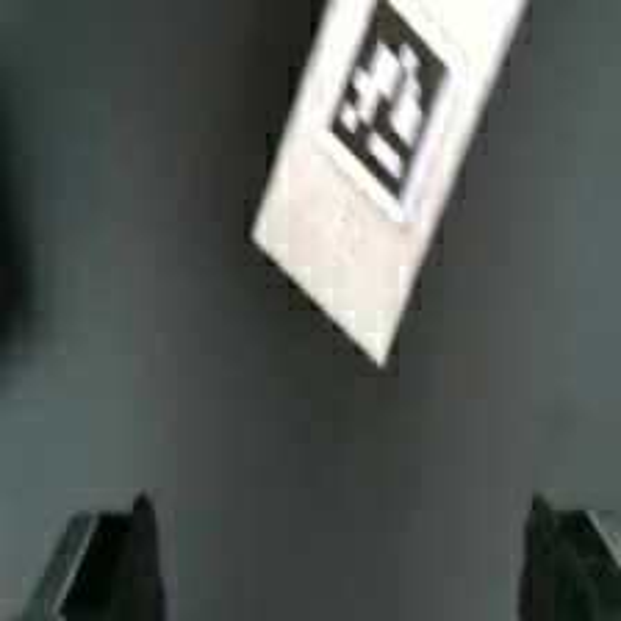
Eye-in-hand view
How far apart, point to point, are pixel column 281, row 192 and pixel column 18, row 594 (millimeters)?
124 millimeters.

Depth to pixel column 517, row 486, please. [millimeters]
143 millimeters.

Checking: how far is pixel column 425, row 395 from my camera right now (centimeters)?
14.0 centimeters.

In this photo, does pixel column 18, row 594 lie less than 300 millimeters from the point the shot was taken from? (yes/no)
Yes.

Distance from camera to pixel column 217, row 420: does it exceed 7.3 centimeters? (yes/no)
Yes.

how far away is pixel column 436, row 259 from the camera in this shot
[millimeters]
136 millimeters.

